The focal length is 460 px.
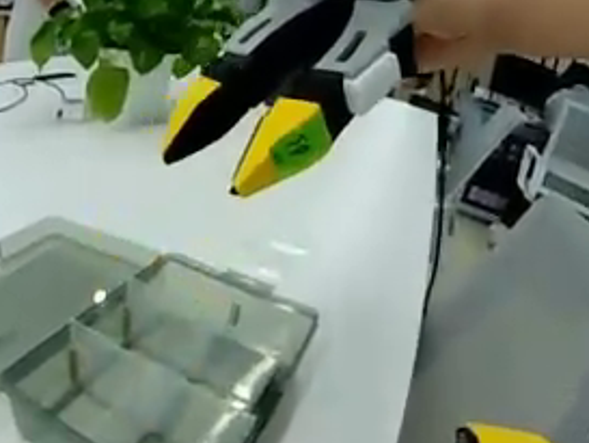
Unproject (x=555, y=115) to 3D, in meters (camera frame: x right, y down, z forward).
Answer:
(1.404, -0.552, 2.081)

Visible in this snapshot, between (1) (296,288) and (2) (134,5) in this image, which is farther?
(2) (134,5)

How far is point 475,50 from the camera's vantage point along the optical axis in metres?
0.263

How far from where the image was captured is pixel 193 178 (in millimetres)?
565

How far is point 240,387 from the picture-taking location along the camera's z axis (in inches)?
10.73

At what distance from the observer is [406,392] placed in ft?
1.006

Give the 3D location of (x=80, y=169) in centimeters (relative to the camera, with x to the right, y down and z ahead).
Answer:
(-25.9, -6.6, 51.1)

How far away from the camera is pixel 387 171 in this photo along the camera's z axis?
0.798 m

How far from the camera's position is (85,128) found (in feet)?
2.154

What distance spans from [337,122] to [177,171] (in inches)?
16.11

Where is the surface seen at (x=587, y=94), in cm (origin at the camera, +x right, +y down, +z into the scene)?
(161.5, -67.6, 201.6)

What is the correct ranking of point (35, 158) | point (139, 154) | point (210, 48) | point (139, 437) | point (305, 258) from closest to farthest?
point (139, 437), point (305, 258), point (35, 158), point (139, 154), point (210, 48)

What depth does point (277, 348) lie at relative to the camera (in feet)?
0.985

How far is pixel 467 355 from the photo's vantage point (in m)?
0.313

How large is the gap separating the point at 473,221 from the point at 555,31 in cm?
293.9

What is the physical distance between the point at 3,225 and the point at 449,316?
41.3 centimetres

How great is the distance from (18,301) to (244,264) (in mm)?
207

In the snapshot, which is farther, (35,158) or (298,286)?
(35,158)

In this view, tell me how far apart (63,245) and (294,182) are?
14.42 inches

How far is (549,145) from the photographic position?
209.5 cm

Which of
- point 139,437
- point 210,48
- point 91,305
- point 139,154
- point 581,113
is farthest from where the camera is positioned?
point 581,113

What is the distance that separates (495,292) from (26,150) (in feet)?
1.881

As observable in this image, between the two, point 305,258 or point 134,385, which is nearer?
point 134,385
